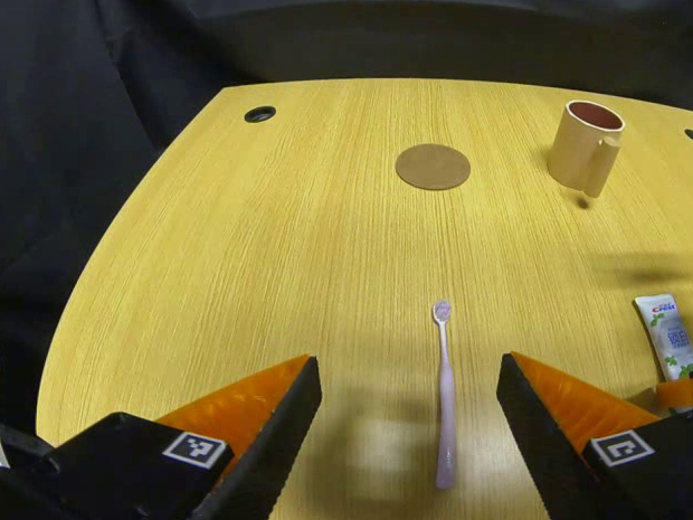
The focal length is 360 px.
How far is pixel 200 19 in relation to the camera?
0.467 meters

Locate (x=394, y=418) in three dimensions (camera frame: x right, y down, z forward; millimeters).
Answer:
(28, 129, 227)

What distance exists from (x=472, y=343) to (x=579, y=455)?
0.623 feet

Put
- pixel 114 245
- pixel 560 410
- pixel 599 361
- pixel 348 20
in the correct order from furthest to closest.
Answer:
pixel 348 20
pixel 114 245
pixel 599 361
pixel 560 410

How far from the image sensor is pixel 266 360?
0.268 m

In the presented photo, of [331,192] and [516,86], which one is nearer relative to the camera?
[331,192]

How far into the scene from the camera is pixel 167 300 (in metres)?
0.316

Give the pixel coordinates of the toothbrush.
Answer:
(447,391)

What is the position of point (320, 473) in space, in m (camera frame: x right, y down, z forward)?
(-0.028, 0.172, 0.208)

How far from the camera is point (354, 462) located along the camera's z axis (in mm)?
211

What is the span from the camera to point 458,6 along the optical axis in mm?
392

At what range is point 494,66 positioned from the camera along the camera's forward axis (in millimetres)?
478

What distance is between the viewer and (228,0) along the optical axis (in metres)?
0.434

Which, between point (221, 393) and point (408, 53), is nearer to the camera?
point (221, 393)

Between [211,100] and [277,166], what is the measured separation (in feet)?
1.025

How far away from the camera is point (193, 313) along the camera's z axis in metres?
0.303

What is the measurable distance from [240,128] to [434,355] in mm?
448

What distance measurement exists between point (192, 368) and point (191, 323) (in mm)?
47
